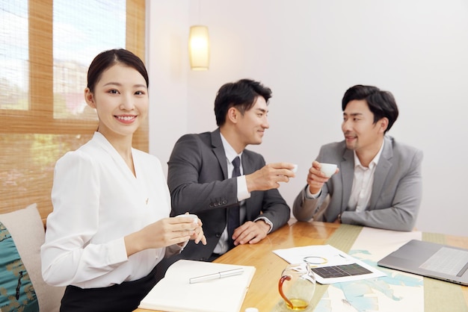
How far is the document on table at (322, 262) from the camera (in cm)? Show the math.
Edges: (273, 252), (385, 275)
Actual span across the view ≈ 39.8 cm
Apparent span = √((385 − 273)² + (275 − 252)²) = 114 px
Focal length ≈ 400 px
Distance from the camera = focal length × actual span / apparent span = 400 × 39.8 / 114 = 139.6 cm
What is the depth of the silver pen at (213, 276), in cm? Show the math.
Edges: (188, 282), (244, 270)
Actual span across the view ≈ 16.5 cm
Apparent span = √((244 − 188)² + (282 − 270)²) = 57 px
Distance from the camera = focal length × actual span / apparent span = 400 × 16.5 / 57 = 115.8 cm
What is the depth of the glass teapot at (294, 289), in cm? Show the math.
Edges: (297, 264), (297, 310)
Actual span across the view ≈ 12.0 cm
Apparent span = 310 − 264 = 46 px
Distance from the camera = focal length × actual span / apparent span = 400 × 12.0 / 46 = 104.3 cm
